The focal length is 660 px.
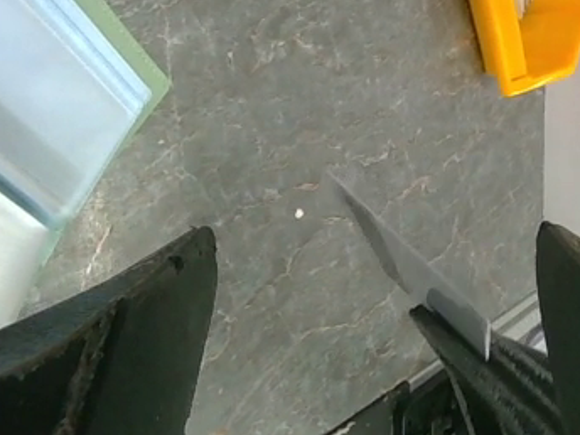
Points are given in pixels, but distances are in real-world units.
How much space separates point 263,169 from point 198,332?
0.801 feet

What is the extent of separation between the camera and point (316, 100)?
408 mm

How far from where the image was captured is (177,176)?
0.331m

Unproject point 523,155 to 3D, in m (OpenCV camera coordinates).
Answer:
(0.256, -0.067, 0.697)

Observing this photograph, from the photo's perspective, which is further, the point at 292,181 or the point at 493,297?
the point at 493,297

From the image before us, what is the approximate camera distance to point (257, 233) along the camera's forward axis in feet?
1.241

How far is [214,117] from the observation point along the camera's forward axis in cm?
34.5

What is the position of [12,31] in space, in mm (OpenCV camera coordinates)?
(-100, -68, 249)

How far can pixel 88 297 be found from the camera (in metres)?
0.108

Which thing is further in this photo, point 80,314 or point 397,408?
point 397,408

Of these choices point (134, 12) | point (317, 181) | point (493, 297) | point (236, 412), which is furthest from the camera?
point (493, 297)

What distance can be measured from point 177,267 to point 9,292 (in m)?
0.157

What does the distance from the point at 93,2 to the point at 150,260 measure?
0.620 feet

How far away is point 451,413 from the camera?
56.8 cm

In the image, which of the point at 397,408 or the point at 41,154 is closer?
the point at 41,154

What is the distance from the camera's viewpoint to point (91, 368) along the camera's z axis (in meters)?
0.091

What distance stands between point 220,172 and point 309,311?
0.119 metres

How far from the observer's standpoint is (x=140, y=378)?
10.9 centimetres

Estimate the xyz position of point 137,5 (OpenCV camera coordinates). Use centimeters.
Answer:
(-6.8, -9.6, 30.2)

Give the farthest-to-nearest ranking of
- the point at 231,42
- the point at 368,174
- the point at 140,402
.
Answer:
the point at 368,174 → the point at 231,42 → the point at 140,402

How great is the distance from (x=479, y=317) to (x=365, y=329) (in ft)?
0.944

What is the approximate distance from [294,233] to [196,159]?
90 mm

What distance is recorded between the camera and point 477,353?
7.69 inches
